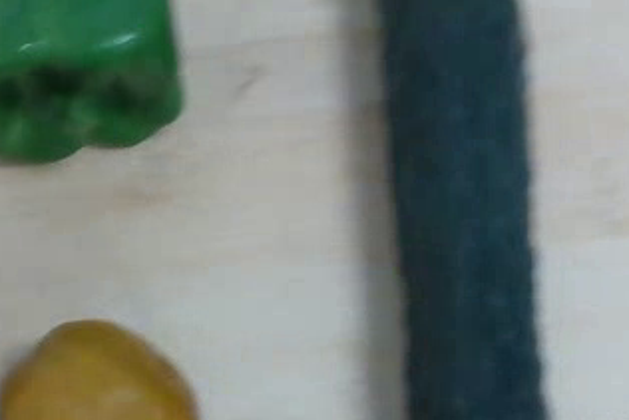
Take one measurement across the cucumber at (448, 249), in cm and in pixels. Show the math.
Actual span: about 3.3 cm
Opposite edges: (399, 253), (532, 243)
Span in the image = sqrt((532 - 399)^2 + (253 - 243)^2) = 133 px
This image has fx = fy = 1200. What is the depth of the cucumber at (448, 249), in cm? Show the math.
Depth = focal length * actual span / span in the image = 1200 * 3.3 / 133 = 29.8 cm
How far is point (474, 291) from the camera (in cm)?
30.6
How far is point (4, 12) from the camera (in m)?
0.30
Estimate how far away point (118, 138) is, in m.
0.34
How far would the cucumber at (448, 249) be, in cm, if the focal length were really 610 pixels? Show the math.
Depth = focal length * actual span / span in the image = 610 * 3.3 / 133 = 15.1 cm
